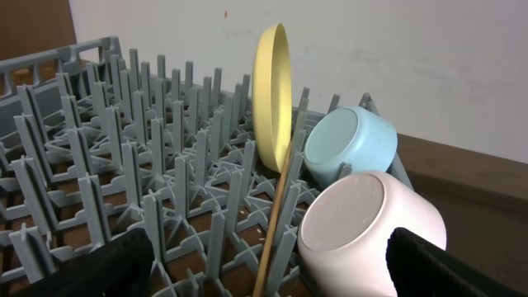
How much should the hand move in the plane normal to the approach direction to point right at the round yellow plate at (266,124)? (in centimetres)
0.1 centimetres to the right and 2.3 centimetres down
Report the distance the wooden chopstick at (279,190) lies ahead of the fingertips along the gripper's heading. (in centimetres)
17.8 centimetres
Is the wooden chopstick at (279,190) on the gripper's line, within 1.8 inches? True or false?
False
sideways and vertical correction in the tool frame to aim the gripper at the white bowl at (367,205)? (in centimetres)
7.6 centimetres to the right and 5.3 centimetres down
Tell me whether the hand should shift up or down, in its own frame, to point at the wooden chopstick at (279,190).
Down
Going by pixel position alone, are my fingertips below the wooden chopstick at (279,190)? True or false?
True
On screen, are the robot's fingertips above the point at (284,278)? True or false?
True
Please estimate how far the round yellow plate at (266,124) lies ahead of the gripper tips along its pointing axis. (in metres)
0.177 metres
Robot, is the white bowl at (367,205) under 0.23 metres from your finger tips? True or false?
True
